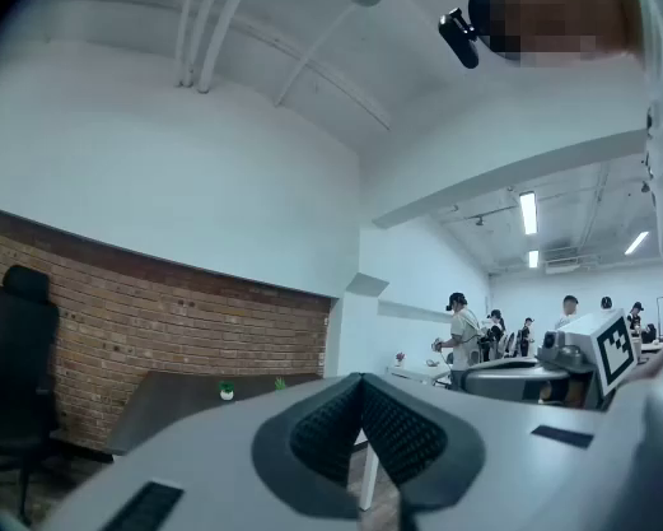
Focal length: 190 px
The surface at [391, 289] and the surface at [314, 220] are 3.7 feet apart.
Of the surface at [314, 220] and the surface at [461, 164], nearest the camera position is the surface at [461, 164].
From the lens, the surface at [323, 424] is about 0.2 feet away.
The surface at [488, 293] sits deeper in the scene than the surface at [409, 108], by 9.1 feet.
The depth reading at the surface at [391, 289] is 6.7 feet.
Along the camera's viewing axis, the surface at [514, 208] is 7.6 feet out.
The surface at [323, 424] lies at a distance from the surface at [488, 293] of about 20.6 feet.
